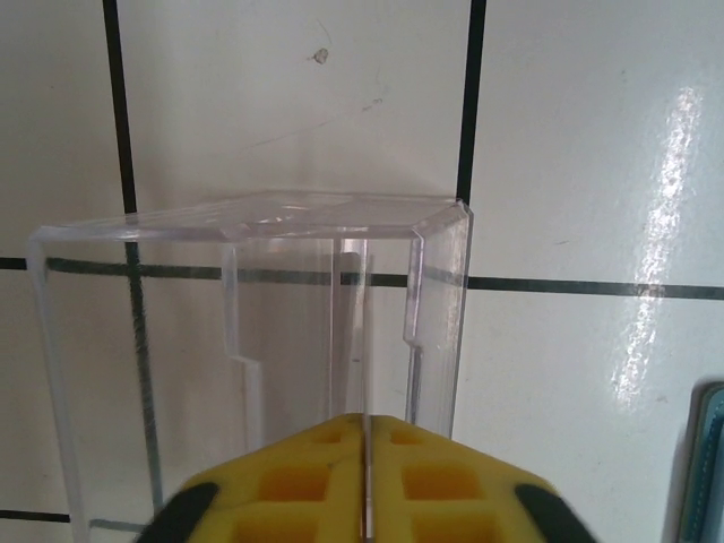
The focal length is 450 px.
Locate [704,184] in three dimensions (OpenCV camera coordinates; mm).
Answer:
(96, -25, 124)

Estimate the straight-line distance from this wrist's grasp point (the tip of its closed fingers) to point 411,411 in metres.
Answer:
0.055

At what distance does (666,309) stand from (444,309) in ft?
0.219

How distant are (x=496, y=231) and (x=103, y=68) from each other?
122mm

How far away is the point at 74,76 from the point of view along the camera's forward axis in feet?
0.418

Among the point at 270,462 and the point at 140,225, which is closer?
the point at 270,462

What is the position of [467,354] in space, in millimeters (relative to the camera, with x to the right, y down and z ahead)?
(34, 25, 141)

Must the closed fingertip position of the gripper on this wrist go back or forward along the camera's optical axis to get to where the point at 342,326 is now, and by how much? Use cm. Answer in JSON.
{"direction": "forward", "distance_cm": 4.6}

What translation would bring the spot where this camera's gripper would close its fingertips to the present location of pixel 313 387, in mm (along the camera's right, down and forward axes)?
(-16, 3, 53)

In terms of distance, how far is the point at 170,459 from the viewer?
0.520ft

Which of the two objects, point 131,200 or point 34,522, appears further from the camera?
point 34,522

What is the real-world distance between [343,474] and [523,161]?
9.8cm

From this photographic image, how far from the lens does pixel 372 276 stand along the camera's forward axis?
13.5cm

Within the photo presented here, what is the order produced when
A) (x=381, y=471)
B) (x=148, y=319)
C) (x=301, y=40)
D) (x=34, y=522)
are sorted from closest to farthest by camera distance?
(x=381, y=471) → (x=301, y=40) → (x=148, y=319) → (x=34, y=522)

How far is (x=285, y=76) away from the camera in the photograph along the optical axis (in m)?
0.124

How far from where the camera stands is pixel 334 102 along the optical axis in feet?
0.409

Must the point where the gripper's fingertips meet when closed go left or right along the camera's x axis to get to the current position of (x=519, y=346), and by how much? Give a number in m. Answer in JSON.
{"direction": "right", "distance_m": 0.048}

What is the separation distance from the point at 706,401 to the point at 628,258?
54 millimetres

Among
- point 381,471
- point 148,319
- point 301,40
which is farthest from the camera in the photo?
point 148,319

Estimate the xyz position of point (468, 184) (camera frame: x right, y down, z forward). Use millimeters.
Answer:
(31, -26, 128)

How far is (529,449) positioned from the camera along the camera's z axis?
0.486 ft

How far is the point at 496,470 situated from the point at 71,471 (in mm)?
164

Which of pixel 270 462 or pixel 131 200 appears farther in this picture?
pixel 131 200

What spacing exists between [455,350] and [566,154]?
6.5cm

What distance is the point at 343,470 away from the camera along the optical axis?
68 mm

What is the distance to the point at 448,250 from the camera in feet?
0.433

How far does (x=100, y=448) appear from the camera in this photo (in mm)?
159
